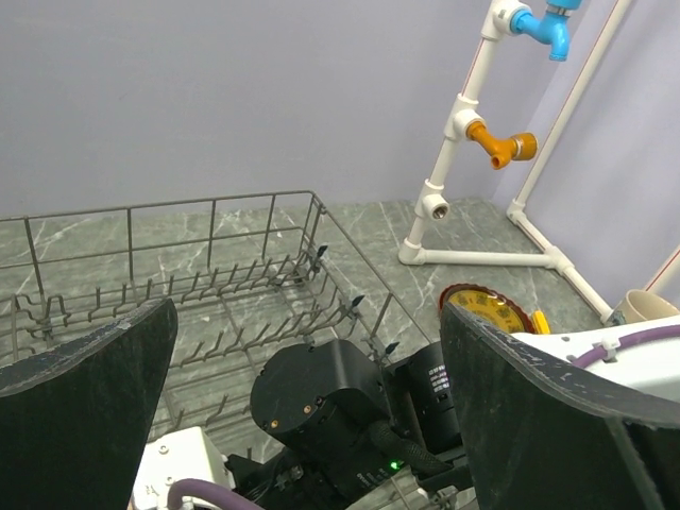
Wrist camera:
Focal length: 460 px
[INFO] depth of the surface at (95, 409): 9.6 centimeters
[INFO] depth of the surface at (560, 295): 92.6 centimeters
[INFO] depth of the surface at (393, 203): 106.4 centimeters
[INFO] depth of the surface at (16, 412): 7.1 centimeters
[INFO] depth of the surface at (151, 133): 73.5 centimeters
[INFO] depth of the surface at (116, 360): 10.6 centimeters
